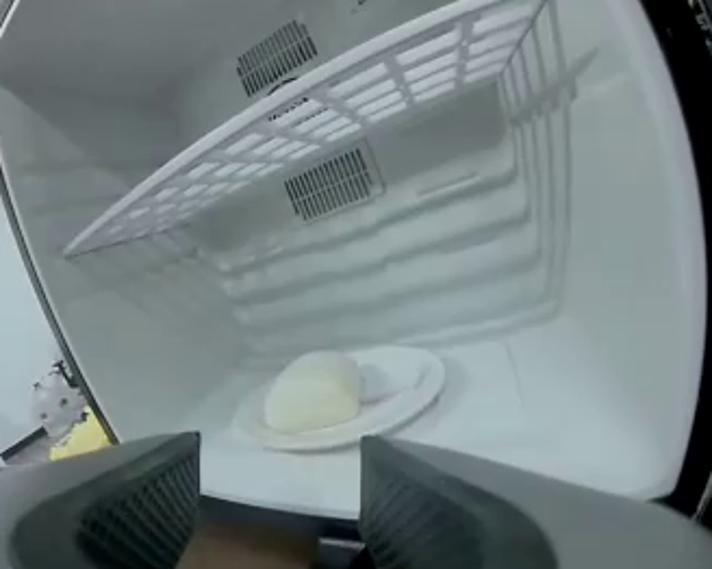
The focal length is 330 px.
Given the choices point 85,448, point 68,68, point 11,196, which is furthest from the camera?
point 85,448

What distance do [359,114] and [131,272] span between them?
255 millimetres

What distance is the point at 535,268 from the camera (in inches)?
11.87

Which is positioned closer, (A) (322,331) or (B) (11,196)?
(B) (11,196)

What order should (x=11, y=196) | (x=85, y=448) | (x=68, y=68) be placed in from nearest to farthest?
(x=11, y=196) → (x=68, y=68) → (x=85, y=448)

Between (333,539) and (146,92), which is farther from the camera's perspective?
(146,92)

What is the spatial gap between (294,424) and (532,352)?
0.622 feet

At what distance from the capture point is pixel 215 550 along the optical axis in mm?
201

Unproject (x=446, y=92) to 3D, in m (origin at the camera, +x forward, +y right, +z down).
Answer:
(0.223, 0.070, -0.139)

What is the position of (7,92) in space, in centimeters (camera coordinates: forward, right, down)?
(16.8, -30.7, -18.2)

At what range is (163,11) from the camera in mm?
217

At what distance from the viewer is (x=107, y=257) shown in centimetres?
25.2

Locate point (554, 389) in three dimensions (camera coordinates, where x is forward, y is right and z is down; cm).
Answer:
(20.1, 13.0, 6.7)

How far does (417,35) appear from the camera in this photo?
0.12 m

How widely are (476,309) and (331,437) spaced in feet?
0.63

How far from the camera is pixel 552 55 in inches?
5.09

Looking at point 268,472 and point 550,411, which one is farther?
point 268,472

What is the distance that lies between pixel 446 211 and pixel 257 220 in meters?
0.20

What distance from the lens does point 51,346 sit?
2553 millimetres

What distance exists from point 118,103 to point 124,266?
0.657ft

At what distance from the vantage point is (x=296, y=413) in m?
0.23

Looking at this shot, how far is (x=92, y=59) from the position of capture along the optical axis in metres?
0.22

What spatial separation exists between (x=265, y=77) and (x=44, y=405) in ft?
12.58
